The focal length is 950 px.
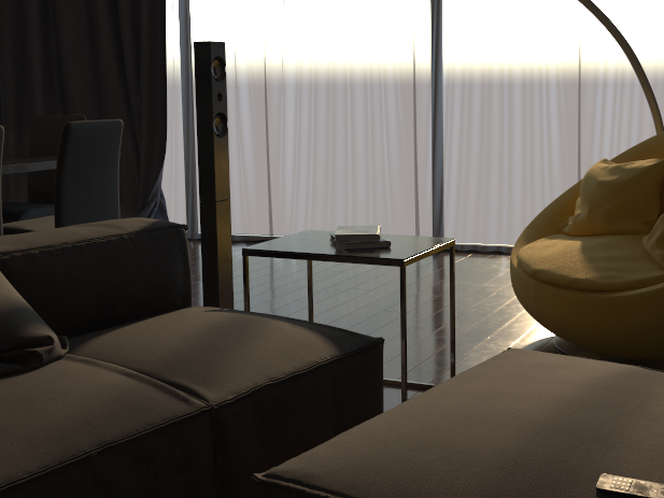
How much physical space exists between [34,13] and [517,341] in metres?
4.63

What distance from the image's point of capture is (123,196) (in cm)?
709

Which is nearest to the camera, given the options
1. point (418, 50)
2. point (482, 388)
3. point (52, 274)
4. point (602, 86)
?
point (482, 388)

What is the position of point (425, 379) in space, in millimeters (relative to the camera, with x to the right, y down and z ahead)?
(356, 492, 3597)

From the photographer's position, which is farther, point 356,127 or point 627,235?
point 356,127

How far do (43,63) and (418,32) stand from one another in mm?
2804

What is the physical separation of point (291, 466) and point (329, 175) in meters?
4.86

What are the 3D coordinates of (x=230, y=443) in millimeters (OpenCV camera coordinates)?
(-228, 443, 2222)

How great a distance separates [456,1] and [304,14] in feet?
3.57

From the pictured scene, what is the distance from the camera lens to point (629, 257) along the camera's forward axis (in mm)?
3610

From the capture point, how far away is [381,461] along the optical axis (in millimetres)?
1780

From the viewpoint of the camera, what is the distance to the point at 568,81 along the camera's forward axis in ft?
19.2

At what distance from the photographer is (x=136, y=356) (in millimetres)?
2444

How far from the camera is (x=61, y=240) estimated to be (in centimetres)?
287

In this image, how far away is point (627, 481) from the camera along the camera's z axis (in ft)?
5.19

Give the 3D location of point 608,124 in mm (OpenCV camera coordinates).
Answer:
(1738, -783, 5793)

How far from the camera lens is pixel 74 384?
2204mm

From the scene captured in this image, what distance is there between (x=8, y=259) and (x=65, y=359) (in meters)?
0.43

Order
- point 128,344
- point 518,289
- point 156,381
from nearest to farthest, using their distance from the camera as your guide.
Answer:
point 156,381
point 128,344
point 518,289

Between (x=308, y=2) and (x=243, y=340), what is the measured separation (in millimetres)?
4354

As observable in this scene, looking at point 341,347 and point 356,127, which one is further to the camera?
point 356,127

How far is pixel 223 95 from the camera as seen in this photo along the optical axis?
11.5 ft
